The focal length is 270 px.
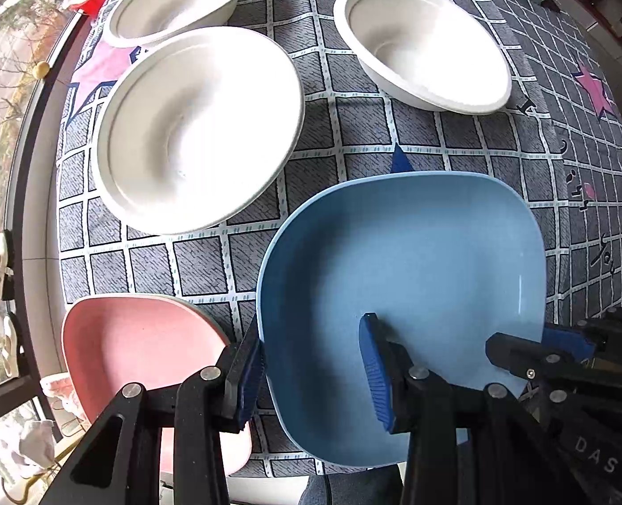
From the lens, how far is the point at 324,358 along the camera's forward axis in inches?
4.53

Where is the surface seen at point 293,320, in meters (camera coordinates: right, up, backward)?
(-0.007, -0.029, -0.113)

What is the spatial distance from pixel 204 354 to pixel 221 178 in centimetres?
11.6

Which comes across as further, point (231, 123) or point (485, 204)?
point (231, 123)

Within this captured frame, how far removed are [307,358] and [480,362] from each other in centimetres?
9.0

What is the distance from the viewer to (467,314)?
11.3 centimetres

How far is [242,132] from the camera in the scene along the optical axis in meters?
0.163

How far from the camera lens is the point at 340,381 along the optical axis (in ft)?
0.380

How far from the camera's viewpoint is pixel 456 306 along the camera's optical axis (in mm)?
112

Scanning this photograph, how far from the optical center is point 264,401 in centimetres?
17.3

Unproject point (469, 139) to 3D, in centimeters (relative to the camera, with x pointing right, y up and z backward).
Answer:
(12.0, 8.6, -16.9)

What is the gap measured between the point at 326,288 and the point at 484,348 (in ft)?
0.295

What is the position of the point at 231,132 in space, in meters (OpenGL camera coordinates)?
(-0.053, 0.079, -0.163)

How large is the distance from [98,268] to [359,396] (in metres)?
0.204

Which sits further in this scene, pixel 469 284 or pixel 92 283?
pixel 92 283

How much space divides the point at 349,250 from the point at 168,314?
12.4cm

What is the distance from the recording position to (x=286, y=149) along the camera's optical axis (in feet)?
0.439

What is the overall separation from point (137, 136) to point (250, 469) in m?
0.276

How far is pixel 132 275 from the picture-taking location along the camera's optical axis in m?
0.166

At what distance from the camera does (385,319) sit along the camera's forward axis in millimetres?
114

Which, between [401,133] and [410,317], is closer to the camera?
[410,317]
